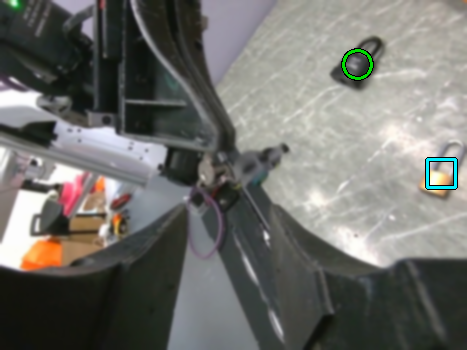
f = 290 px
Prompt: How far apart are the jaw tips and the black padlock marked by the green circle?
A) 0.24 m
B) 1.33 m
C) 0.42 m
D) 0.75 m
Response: C) 0.42 m

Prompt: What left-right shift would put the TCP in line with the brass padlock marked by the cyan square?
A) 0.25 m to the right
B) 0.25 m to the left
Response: A) 0.25 m to the right

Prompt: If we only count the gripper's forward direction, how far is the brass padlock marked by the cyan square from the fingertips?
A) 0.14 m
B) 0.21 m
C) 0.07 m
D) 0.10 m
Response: A) 0.14 m

